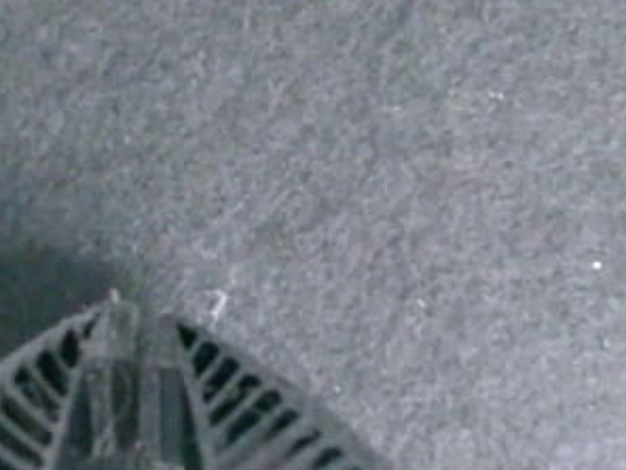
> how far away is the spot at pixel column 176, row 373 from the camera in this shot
approx. 4.6 in
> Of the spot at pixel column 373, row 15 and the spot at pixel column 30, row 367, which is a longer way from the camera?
the spot at pixel column 373, row 15
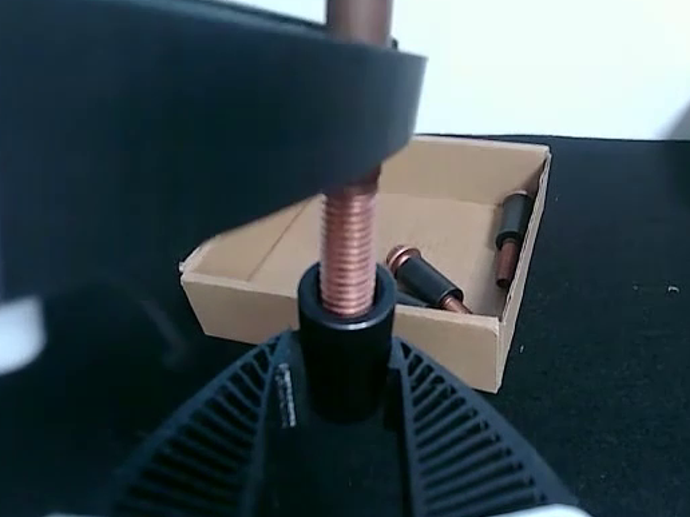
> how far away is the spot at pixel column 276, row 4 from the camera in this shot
approx. 17.3 in
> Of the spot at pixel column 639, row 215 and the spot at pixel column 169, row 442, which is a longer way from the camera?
the spot at pixel column 639, row 215
